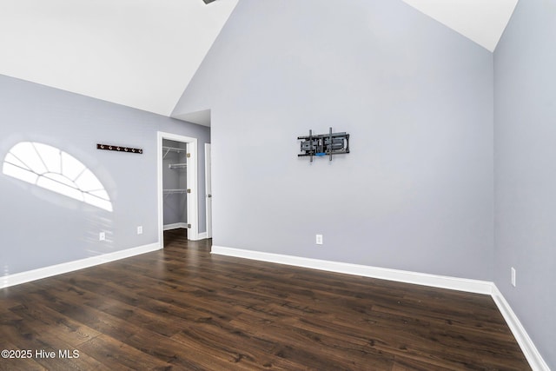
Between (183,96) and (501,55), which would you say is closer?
(501,55)

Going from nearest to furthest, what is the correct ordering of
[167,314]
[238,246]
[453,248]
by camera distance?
[167,314] < [453,248] < [238,246]

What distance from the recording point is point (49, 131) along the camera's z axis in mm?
3246

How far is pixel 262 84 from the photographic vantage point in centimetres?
376

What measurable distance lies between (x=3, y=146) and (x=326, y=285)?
383cm

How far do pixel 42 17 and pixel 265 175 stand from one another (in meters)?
2.89

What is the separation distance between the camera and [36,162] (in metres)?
3.14

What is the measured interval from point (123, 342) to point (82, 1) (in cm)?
322

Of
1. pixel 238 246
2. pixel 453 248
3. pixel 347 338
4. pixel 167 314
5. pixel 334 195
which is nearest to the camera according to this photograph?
pixel 347 338

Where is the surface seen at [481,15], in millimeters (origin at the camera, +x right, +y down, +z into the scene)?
(1696, -1418, 2209)

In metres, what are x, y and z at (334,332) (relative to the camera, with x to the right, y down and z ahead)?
(0.42, 1.08, 1.95)

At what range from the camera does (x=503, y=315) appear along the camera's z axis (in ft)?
7.06

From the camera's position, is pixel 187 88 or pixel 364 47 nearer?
pixel 364 47

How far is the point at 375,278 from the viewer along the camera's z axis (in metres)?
3.03

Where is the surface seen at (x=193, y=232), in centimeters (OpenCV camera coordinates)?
(-167, 92, 521)

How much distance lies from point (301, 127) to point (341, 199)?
3.53 ft

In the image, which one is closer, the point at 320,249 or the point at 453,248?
the point at 453,248

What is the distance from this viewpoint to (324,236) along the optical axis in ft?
11.0

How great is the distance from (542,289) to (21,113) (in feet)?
16.1

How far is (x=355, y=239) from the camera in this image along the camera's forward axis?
10.3 ft

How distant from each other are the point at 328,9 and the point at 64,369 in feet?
13.4

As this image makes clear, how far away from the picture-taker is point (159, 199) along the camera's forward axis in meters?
4.60

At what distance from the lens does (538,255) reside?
1.56 meters
